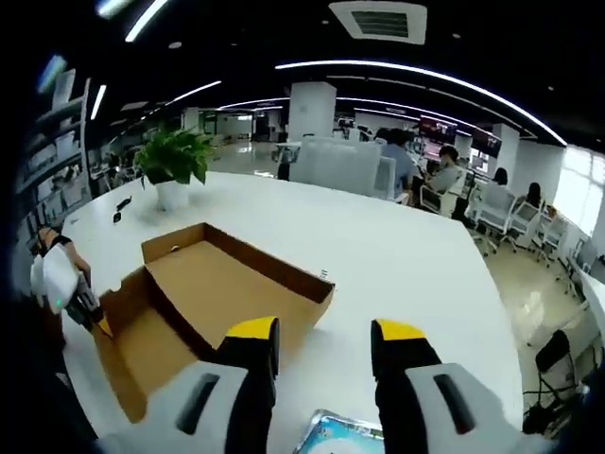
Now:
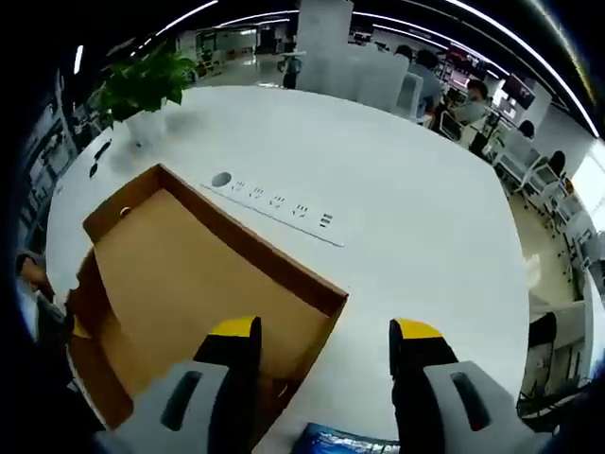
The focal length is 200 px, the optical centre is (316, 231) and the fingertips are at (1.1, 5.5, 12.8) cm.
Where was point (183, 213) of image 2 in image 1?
[225, 257]
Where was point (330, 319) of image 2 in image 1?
[320, 306]
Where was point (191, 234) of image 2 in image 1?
[236, 268]
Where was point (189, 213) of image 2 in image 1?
[230, 257]
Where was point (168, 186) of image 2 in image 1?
[211, 239]
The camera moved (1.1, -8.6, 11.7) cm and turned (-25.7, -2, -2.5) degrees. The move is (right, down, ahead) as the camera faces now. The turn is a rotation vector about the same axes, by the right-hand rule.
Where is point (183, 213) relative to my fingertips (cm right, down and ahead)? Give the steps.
Same point in image 1: (225, 257)
Lens distortion: too large to triangulate
Depth ≈ 19.9 cm
Right of the camera ≈ -15.7 cm
Down from the camera ≈ -2.2 cm
Offset = (right, down, depth) - fingertips = (-15.7, -2.2, 19.9) - (1.1, 5.5, 12.8) = (-16.8, -7.7, 7.1) cm
Between the fingers? no
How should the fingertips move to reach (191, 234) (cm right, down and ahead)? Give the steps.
Same point in image 1: (236, 268)
Lens distortion: too large to triangulate
Depth ≈ 18.4 cm
Right of the camera ≈ -13.4 cm
Down from the camera ≈ 0.3 cm
Offset = (right, down, depth) - fingertips = (-13.4, 0.3, 18.4) - (1.1, 5.5, 12.8) = (-14.5, -5.2, 5.6) cm
Between the fingers? no
